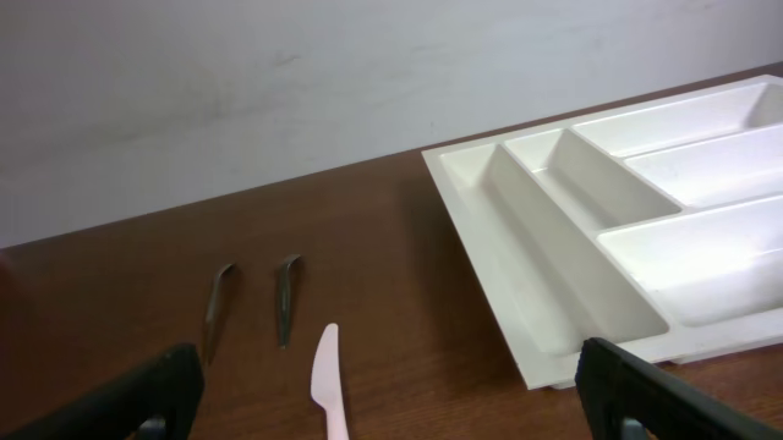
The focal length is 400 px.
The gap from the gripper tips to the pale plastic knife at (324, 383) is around 21.9 centimeters.
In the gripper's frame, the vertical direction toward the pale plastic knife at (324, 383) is down.
